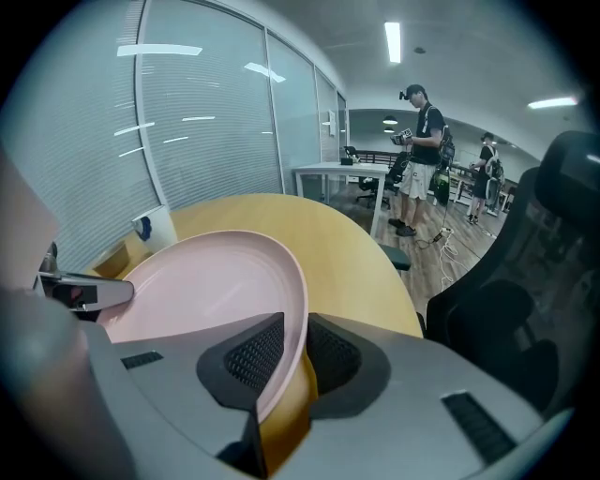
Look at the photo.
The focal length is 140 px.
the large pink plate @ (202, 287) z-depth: 150 mm
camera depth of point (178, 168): 610 mm
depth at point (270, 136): 1106 mm
